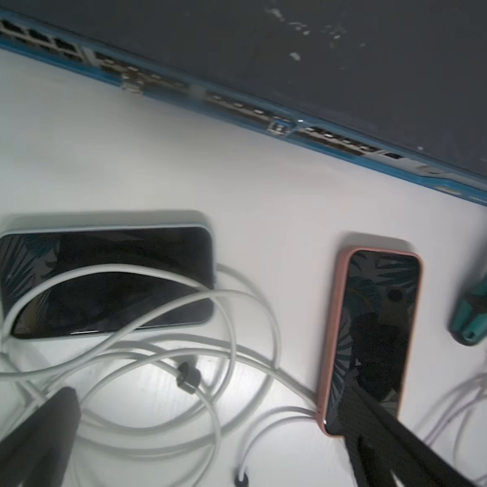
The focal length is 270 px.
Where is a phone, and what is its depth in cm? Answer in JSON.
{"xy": [377, 274], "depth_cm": 22.4}
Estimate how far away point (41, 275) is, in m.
0.19
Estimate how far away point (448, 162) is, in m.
0.18
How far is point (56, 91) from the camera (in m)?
0.18
